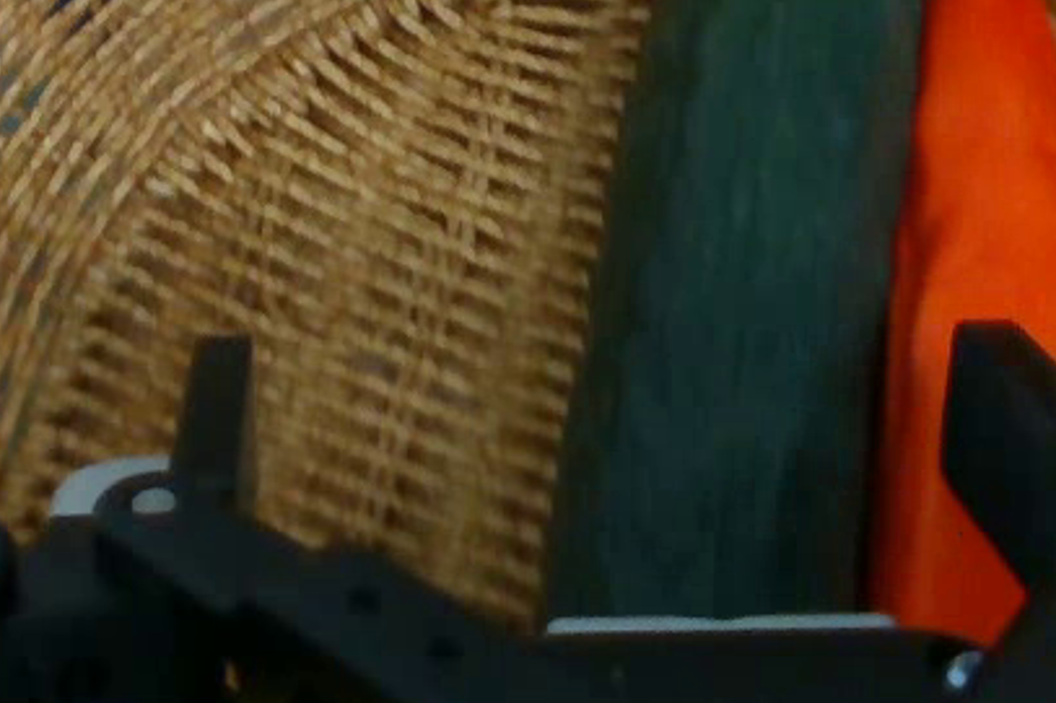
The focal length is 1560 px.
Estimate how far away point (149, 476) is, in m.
0.142
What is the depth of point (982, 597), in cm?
19.6
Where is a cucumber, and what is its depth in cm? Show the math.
Position in the image: (722, 400)
Opposite edges: (607, 207), (891, 239)
Apparent size = sqrt((891 - 607)**2 + (239 - 207)**2) = 286 px
True size ~ 4.0 cm
Distance = focal length * true size / apparent size = 1560 * 4.0 / 286 = 21.8 cm
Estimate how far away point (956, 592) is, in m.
0.197
